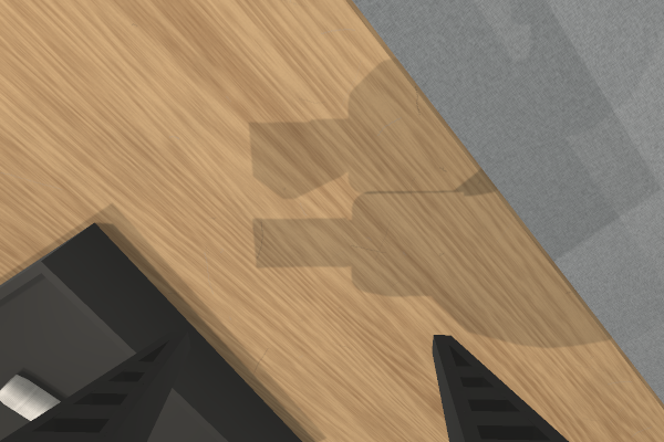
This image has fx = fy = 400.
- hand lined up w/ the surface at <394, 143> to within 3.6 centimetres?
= No.
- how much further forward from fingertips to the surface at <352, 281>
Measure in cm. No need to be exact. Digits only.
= 7
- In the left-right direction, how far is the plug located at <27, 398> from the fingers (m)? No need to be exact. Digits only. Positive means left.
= 0.15
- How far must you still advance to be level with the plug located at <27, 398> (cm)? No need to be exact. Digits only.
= 5
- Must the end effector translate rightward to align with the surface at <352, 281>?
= Yes.
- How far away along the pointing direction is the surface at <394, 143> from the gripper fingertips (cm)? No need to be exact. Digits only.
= 7
